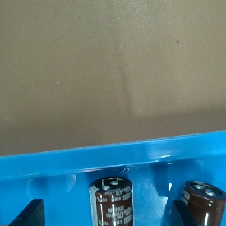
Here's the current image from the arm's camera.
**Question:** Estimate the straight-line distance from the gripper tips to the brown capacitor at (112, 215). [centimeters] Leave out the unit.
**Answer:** 2.6

